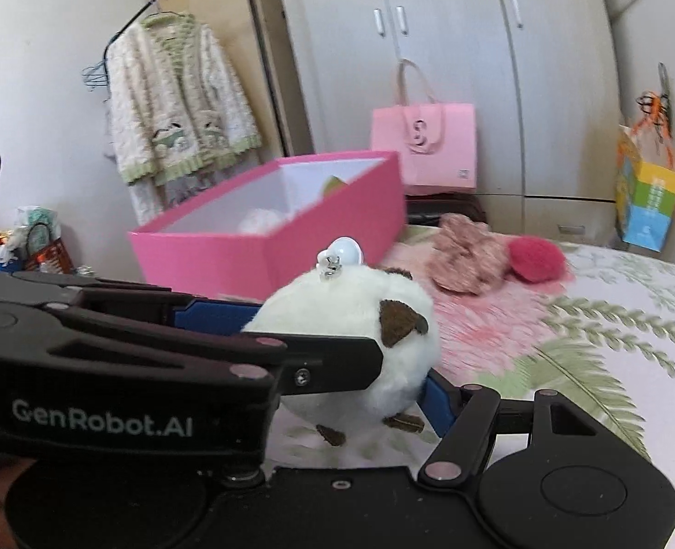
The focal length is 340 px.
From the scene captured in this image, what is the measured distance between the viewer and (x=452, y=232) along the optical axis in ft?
1.10

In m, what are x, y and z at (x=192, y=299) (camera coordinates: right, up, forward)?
(-0.067, -0.011, 0.148)

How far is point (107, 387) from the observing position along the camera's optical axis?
0.05 meters

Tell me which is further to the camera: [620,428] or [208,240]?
[208,240]

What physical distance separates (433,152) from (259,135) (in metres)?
0.68

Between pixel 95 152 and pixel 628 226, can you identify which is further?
pixel 95 152

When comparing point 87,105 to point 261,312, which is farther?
point 87,105

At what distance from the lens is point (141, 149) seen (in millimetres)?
918

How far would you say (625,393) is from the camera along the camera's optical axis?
6.60 inches

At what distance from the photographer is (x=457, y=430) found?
0.07m

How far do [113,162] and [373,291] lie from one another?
5.699 feet

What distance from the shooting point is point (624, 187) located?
1.879 ft

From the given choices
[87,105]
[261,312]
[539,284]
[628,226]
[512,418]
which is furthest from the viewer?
[87,105]

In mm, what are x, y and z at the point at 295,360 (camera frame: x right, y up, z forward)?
(-12, -24, 93)

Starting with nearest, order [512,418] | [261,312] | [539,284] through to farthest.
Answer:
[512,418] → [261,312] → [539,284]

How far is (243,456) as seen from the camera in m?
0.06

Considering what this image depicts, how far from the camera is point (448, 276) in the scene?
31.2 cm

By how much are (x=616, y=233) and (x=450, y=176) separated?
0.61 metres

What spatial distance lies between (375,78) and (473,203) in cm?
49.5

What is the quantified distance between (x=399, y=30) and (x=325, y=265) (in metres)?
1.04

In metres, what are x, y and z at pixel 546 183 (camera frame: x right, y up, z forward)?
(0.653, 0.294, 0.912)

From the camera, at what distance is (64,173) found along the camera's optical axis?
1.14 meters

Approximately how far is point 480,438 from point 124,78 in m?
1.26
